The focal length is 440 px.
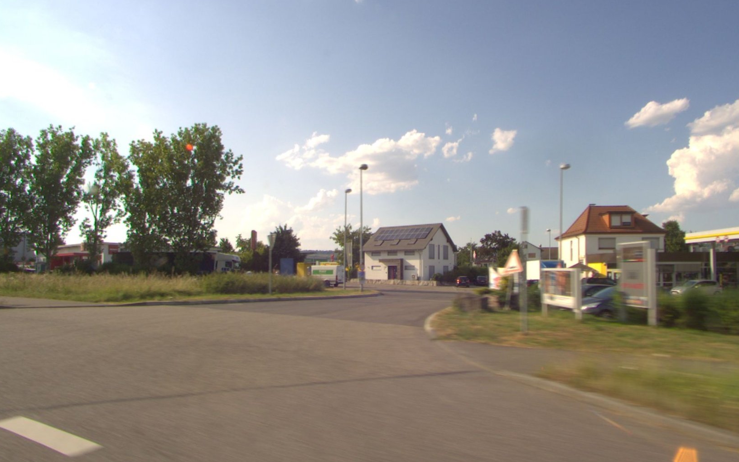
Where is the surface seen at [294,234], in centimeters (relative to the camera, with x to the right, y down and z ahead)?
(-844, 44, 4968)

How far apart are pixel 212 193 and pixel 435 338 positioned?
48013mm

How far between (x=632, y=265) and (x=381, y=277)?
2474 inches

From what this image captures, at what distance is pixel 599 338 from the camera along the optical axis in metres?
8.48

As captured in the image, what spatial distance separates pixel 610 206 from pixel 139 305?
56.3m

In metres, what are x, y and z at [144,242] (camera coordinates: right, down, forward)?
(-26.81, 1.34, 52.74)

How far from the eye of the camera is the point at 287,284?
2677 cm

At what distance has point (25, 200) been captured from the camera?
53244 mm

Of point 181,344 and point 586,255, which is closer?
point 181,344

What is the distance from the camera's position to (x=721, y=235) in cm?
4144

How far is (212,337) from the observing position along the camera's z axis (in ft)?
30.1

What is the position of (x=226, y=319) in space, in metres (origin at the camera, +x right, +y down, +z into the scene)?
(-3.96, 2.36, 12.12)

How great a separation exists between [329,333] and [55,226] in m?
57.0

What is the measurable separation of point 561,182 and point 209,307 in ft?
74.3

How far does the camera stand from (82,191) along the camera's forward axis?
51.3 metres

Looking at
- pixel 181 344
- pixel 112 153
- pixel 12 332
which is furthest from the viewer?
pixel 112 153

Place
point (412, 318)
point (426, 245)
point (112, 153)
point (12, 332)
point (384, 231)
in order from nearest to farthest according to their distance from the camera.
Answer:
point (12, 332) < point (412, 318) < point (112, 153) < point (426, 245) < point (384, 231)

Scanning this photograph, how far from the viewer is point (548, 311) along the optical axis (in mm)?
14913

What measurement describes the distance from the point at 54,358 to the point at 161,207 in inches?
1718

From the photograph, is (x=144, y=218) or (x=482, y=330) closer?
(x=482, y=330)

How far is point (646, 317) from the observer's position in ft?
38.3

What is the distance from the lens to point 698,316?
10.7 metres

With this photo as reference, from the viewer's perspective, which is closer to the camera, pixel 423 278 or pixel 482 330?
pixel 482 330
